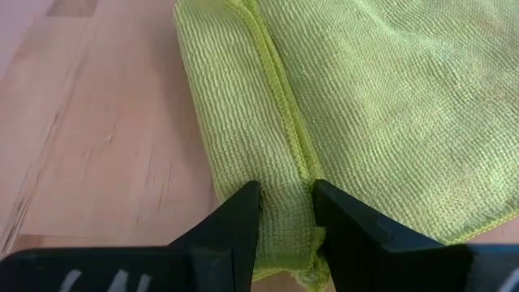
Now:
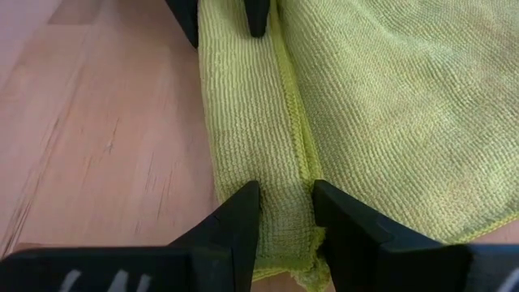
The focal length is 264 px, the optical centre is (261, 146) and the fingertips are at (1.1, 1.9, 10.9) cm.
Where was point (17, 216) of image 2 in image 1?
[17, 209]
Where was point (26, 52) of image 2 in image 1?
[24, 44]
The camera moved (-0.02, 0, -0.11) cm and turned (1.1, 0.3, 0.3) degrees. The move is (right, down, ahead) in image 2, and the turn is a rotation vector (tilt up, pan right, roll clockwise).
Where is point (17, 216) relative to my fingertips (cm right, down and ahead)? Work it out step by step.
In image 1: (17, 209)
Lens distortion: small
Corrected for the turn = (17, 209) rotated by (-1.1, -0.3, -0.3) degrees = (14, 216)
Shift in x = 14 - 17 = -3 px, too small to triangulate
Estimated depth: about 10.8 cm
Right of the camera = (x - centre x) * depth / focal length = (17 - 261) * 10.8 / 264 = -10.0 cm
Down from the camera = (y - centre y) * depth / focal length = (216 - 146) * 10.8 / 264 = 2.9 cm
From the fingertips = (right, down, depth) - fingertips = (-10.0, 2.9, 10.8) - (1.1, 1.9, 10.9) = (-11.1, 1.0, -0.1) cm
Would closing now pinch that exact spot? no
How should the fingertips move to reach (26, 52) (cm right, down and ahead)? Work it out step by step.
In image 1: (24, 44)
Lens distortion: small
Corrected for the turn = (24, 44) rotated by (-1.1, -0.3, -0.3) degrees = (23, 51)
Shift in x = 23 - 26 = -3 px, too small to triangulate
Estimated depth: about 14.1 cm
Right of the camera: about -12.7 cm
Down from the camera: about -5.1 cm
From the fingertips = (right, down, depth) - fingertips = (-12.7, -5.1, 14.1) - (1.1, 1.9, 10.9) = (-13.8, -7.0, 3.2) cm
Would closing now pinch that exact spot? no
